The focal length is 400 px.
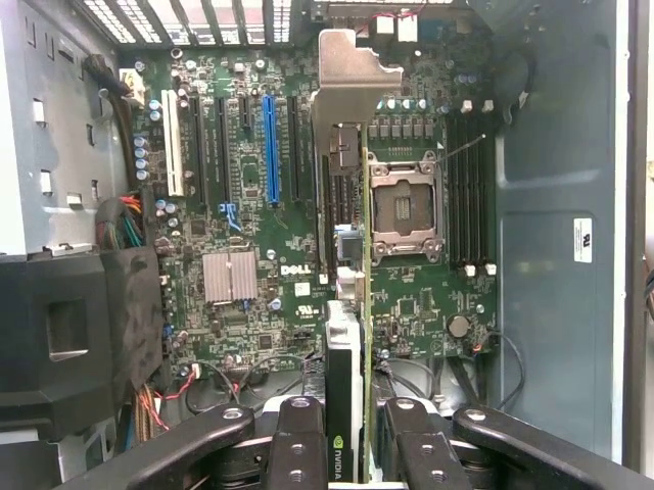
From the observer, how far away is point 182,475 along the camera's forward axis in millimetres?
82

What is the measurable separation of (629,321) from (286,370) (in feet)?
0.862

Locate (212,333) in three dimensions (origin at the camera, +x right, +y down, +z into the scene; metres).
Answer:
(-0.101, 0.074, 0.357)

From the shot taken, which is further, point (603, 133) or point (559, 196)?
point (559, 196)

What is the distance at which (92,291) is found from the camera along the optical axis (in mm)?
226

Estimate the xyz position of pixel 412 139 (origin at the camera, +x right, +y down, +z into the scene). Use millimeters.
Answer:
(78, -100, 365)

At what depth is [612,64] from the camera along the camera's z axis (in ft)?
0.785

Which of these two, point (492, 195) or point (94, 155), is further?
point (492, 195)

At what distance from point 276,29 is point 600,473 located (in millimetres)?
331

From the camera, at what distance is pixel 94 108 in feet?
0.945

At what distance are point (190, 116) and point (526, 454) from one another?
0.340m

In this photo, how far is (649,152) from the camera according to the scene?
0.762 ft

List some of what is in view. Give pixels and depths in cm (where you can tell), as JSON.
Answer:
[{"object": "gpu", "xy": [353, 307]}, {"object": "black shroud", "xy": [71, 336], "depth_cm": 21.9}, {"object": "CPU socket", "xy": [407, 209], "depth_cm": 36.8}, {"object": "silver end bracket", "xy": [348, 71]}]

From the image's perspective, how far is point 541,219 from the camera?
31.8cm

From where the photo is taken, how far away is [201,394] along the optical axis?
36.1 centimetres

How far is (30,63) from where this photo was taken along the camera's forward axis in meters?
0.215

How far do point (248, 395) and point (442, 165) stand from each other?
0.276 meters

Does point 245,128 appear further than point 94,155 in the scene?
Yes
